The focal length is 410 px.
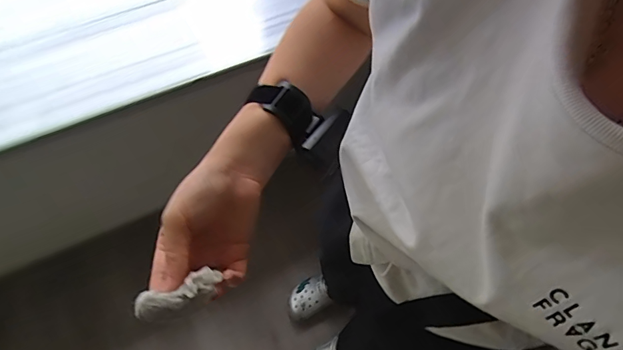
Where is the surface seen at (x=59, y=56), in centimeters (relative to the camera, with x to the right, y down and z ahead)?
(-57.7, -27.2, 94.1)

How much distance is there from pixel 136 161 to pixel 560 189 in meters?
0.908

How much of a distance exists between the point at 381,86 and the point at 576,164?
5.89 inches

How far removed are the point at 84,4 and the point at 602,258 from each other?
4.039ft

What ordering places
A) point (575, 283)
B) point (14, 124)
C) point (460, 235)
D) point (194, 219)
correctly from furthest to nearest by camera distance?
point (14, 124) > point (194, 219) > point (460, 235) > point (575, 283)

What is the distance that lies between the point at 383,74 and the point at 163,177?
84.7 centimetres

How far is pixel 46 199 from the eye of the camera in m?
0.854

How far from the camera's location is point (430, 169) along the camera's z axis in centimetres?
26.7

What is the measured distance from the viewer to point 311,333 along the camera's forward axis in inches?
52.05

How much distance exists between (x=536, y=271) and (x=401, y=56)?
149 mm

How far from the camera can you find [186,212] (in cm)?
32.3

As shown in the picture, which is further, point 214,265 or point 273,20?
point 273,20

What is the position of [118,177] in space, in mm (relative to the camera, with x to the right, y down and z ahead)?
(-439, 7, 933)

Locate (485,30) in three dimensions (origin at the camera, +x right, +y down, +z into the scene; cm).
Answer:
(9.1, -7.6, 21.6)

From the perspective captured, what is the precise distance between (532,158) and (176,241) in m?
0.249

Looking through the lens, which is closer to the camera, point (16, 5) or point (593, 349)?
point (593, 349)

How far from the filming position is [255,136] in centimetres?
36.4

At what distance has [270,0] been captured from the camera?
101.9 cm

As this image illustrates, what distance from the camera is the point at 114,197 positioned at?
3.158 ft

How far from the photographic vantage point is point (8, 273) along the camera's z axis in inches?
51.50

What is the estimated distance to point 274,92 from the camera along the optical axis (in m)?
0.381

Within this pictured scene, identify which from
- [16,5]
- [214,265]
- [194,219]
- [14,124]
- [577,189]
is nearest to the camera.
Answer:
[577,189]

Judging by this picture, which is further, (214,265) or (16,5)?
(16,5)
